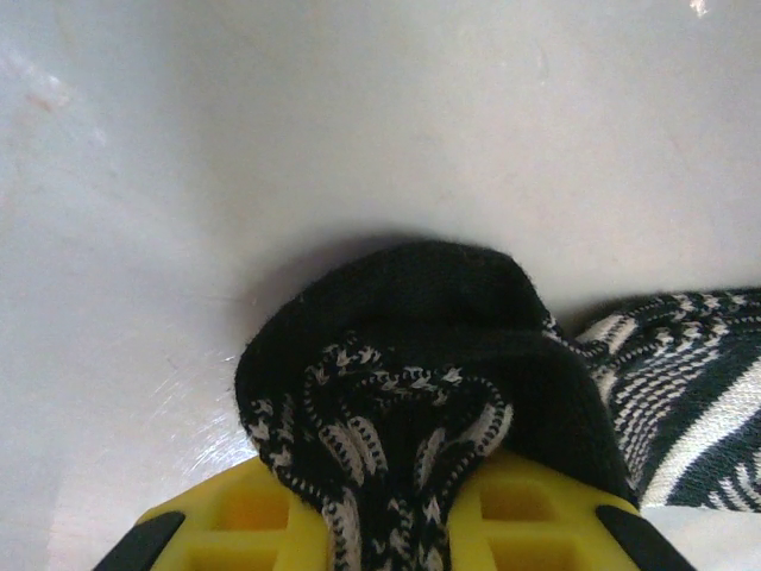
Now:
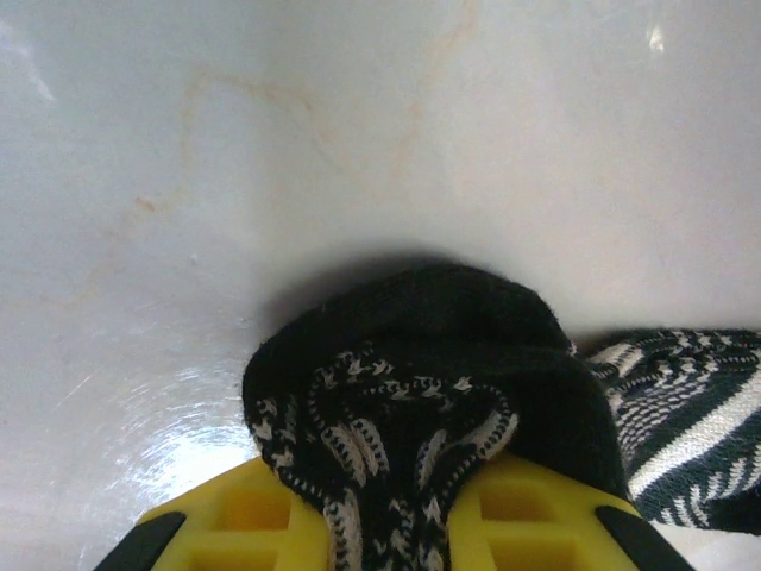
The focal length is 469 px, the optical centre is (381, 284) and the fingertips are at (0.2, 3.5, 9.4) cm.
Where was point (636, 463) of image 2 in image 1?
[664, 442]
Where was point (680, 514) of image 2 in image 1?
[731, 497]
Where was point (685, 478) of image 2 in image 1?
[726, 457]
